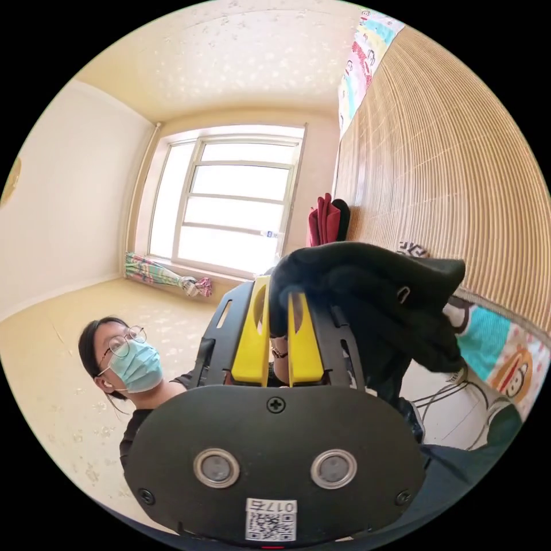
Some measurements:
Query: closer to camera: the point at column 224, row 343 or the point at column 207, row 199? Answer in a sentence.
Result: For the point at column 224, row 343 versus the point at column 207, row 199, closer to the camera is the point at column 224, row 343.
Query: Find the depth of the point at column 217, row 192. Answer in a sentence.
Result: Measured from the camera, the point at column 217, row 192 is 2.14m away.
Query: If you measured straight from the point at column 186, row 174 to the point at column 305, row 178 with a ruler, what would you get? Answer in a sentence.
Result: The real-world distance between the point at column 186, row 174 and the point at column 305, row 178 is approximately 1.94m.
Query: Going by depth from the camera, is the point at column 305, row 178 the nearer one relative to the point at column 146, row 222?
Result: Yep
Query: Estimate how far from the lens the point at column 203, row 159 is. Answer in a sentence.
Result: The depth of the point at column 203, row 159 is 2.02m.
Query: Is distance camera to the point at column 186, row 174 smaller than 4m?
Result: Yep
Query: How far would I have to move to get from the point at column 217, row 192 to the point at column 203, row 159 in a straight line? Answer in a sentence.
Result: Measured in 3D, the distance from the point at column 217, row 192 to the point at column 203, row 159 is 0.72m.
